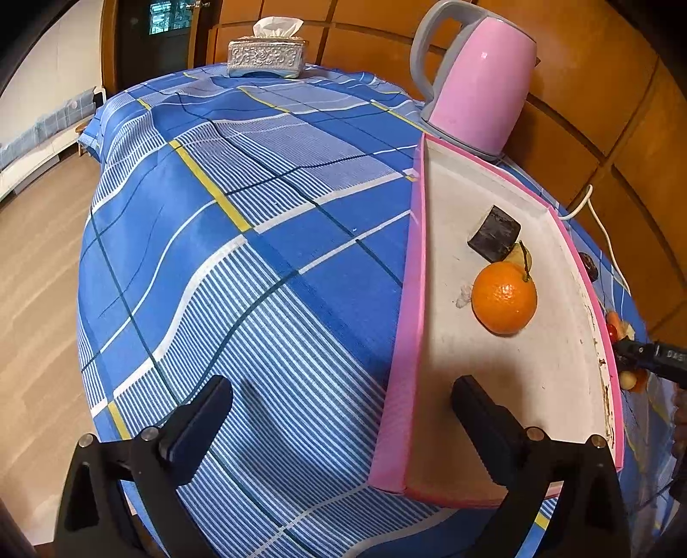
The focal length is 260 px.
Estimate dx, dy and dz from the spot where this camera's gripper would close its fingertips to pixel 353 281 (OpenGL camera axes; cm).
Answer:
(0.6, 4.4, -0.4)

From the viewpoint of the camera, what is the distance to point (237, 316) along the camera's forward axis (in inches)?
4.72

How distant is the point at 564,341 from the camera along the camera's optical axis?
0.153m

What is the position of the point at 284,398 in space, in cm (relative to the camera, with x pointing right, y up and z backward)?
(-2.6, -4.5, -11.2)

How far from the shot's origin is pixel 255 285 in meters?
0.123

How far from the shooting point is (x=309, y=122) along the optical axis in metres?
0.257

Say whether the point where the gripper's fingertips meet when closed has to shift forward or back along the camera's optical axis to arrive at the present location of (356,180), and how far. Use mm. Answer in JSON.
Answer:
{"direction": "forward", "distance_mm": 60}

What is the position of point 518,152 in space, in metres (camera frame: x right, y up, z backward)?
(0.359, 0.300, -0.384)

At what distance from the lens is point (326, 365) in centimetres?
11.2

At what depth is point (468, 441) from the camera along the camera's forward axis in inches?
3.92

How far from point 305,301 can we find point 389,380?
53 millimetres

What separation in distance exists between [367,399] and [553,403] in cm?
12.9

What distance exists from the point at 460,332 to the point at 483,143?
0.329 m

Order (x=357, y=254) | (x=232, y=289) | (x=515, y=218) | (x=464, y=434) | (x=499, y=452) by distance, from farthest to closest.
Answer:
1. (x=515, y=218)
2. (x=357, y=254)
3. (x=232, y=289)
4. (x=464, y=434)
5. (x=499, y=452)

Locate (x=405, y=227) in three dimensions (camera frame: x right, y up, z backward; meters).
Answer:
(0.043, 0.049, -0.170)

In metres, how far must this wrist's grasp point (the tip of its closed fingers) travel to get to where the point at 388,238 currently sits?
0.083

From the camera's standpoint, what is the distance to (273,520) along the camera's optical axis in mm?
104

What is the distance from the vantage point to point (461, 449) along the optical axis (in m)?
0.097

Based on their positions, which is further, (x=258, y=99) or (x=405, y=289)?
(x=258, y=99)

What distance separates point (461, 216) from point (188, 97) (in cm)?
40.8

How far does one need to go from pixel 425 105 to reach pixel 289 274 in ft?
1.229

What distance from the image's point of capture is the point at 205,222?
137 millimetres

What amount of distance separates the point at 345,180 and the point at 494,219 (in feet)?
0.374

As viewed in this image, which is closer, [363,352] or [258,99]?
[363,352]

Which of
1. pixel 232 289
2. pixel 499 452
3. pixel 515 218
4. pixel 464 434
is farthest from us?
pixel 515 218

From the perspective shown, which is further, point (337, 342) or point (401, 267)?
point (401, 267)

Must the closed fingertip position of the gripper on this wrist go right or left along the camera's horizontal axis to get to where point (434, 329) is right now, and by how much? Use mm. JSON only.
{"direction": "right", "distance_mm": 48}
